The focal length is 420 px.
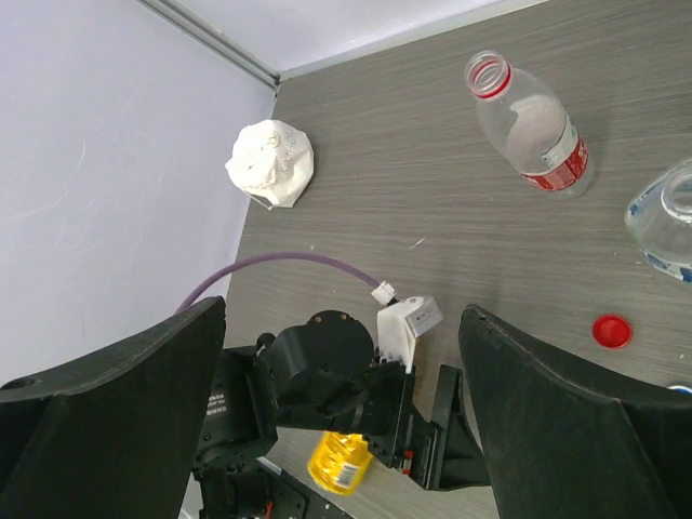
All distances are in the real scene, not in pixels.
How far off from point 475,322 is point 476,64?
0.827 feet

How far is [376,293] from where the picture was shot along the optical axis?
1.424ft

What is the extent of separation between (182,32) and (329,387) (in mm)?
787

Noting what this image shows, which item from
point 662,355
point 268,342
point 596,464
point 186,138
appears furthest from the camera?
point 186,138

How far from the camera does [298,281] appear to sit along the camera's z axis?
28.39 inches

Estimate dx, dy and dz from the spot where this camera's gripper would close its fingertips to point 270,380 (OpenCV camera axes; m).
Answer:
(-0.056, 0.075, 0.176)

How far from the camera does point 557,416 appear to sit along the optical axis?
3.12 inches

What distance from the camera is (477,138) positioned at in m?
0.556

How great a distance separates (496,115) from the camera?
0.328 metres

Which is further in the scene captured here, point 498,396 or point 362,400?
point 362,400

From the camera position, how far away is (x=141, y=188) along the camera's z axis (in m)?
0.787

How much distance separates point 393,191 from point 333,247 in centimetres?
13.3

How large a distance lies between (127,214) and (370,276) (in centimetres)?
47.3

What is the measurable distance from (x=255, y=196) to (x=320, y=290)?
0.695 feet

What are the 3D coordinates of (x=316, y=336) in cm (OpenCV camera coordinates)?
(-2.3, 5.6, 30.5)

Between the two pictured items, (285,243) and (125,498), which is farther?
(285,243)

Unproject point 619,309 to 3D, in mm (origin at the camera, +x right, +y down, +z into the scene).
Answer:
(265, 49, 409)

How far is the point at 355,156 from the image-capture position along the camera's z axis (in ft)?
2.292

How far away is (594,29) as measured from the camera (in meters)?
0.487

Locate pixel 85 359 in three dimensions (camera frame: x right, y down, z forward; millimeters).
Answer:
(-57, 22, 91)

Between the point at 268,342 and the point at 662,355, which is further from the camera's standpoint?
the point at 662,355

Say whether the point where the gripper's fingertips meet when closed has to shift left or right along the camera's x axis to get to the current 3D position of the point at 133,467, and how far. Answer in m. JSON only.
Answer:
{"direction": "left", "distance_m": 0.042}

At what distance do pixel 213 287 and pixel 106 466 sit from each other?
2.767 ft

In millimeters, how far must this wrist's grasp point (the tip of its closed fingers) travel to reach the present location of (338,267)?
499

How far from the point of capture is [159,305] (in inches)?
32.89

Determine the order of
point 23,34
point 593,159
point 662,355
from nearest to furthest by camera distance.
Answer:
point 662,355
point 593,159
point 23,34

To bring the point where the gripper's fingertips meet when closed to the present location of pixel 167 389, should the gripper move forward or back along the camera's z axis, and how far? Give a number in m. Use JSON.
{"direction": "back", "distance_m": 0.046}
